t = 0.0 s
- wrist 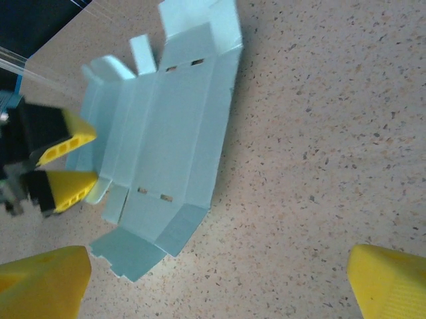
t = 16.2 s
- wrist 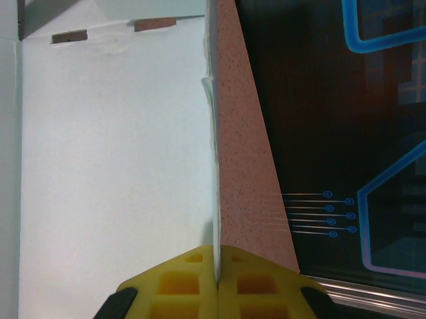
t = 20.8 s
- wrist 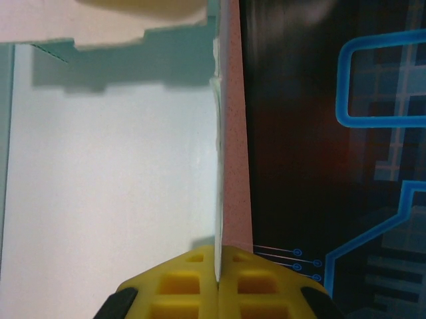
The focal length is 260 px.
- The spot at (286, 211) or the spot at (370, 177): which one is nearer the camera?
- the spot at (370, 177)
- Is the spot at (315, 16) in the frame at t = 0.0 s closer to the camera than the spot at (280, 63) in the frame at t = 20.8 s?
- yep
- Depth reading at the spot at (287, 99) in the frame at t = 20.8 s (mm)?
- 440mm
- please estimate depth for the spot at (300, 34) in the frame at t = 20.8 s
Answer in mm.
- 400mm
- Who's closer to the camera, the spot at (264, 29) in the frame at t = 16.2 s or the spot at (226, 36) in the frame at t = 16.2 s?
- the spot at (226, 36) in the frame at t = 16.2 s
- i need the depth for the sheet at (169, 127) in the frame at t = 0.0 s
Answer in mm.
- 285mm
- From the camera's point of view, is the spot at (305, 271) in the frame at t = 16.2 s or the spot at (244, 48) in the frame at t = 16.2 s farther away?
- the spot at (305, 271) in the frame at t = 16.2 s
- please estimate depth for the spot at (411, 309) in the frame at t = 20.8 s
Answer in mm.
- 475mm
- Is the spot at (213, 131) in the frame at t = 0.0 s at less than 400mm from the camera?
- yep
